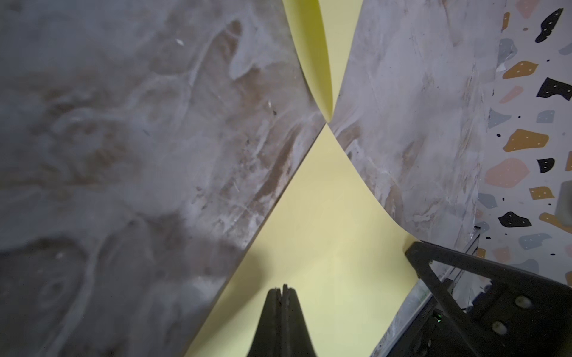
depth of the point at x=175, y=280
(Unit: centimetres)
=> 8.1 cm
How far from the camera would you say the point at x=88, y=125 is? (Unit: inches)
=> 2.4 in
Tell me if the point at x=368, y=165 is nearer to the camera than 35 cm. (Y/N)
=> Y
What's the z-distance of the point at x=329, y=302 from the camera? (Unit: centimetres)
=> 13.3 cm
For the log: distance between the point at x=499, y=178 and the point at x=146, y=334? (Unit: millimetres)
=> 599 mm
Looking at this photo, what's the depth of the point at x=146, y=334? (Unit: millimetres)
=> 78 mm
